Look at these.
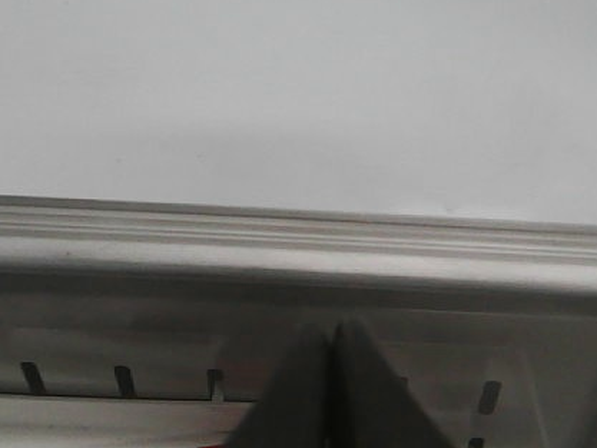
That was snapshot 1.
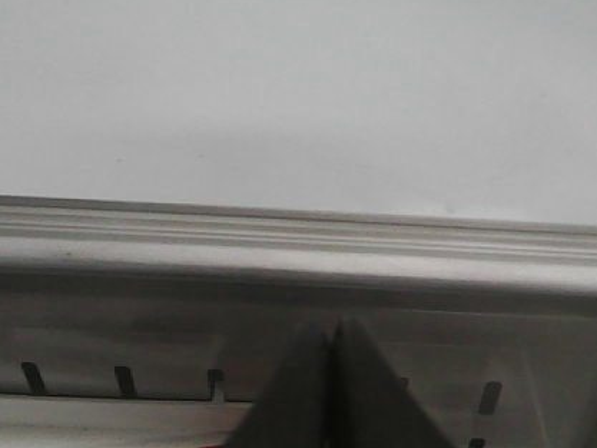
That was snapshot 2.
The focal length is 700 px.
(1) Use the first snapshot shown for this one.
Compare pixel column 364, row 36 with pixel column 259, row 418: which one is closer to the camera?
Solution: Pixel column 259, row 418.
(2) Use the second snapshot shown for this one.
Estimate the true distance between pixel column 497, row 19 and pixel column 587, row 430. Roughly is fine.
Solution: About 165 millimetres.
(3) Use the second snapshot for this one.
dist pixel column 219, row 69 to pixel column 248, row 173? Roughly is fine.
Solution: About 31 millimetres.
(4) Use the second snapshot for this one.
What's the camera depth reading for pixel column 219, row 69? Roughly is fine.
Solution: About 198 millimetres.
